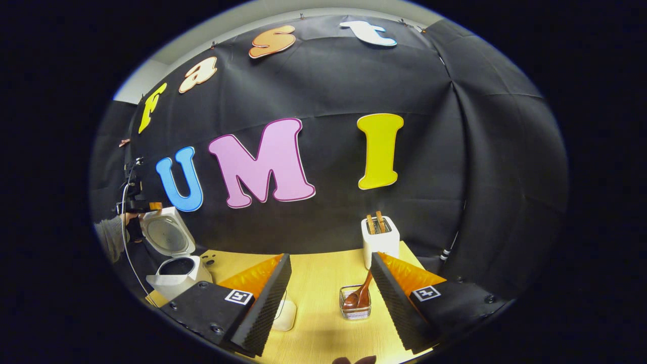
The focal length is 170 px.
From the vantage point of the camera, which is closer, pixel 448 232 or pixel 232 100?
pixel 232 100

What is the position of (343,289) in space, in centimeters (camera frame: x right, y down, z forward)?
(6.3, 37.7, 42.5)

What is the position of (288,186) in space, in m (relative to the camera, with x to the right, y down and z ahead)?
(-0.119, -0.002, 0.525)

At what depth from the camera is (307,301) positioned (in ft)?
1.27

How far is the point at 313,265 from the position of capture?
0.59 m

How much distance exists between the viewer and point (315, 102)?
0.45 m

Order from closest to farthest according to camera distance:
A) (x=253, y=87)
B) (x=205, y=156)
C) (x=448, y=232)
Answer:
(x=253, y=87)
(x=205, y=156)
(x=448, y=232)

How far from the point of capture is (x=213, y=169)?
498mm

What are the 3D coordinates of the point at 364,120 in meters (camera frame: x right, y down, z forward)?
(0.127, -0.242, 0.466)

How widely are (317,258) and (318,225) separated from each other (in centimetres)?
18.3

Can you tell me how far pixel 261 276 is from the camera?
0.10m

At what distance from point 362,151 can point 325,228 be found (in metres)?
0.36

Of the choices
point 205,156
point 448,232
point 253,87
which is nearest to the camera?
point 253,87

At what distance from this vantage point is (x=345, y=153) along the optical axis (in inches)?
20.11

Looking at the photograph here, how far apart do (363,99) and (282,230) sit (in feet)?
2.07

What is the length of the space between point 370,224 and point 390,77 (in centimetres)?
61.2

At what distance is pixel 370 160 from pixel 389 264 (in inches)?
18.20

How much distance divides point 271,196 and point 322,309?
17.90 inches

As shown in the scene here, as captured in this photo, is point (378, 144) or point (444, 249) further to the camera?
point (444, 249)

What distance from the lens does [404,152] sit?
1.726 feet

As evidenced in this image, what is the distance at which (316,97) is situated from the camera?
1.464 feet

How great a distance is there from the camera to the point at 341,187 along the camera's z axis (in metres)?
0.56

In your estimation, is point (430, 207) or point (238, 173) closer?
point (238, 173)
